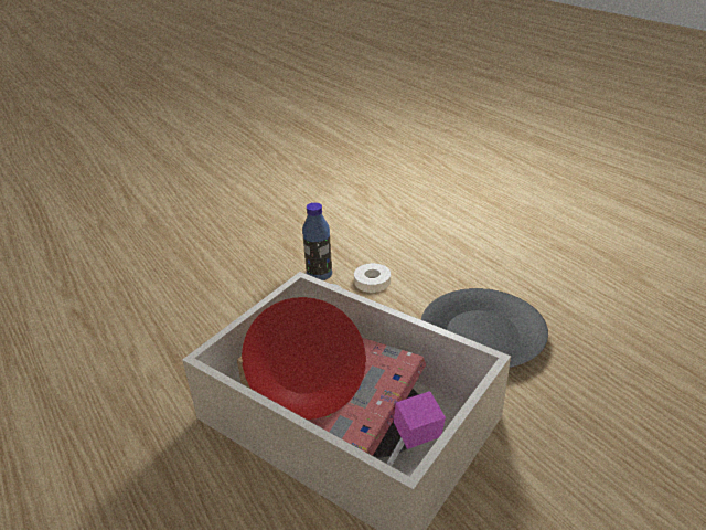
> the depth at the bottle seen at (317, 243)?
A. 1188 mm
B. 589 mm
A
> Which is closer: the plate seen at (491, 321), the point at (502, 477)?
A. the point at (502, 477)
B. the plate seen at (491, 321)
A
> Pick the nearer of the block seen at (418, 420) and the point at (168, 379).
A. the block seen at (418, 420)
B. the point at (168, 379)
A
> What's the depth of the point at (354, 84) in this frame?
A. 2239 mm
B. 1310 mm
A
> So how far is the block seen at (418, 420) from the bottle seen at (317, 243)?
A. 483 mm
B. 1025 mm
A
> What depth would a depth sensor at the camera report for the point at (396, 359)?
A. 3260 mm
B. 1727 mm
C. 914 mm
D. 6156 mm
C
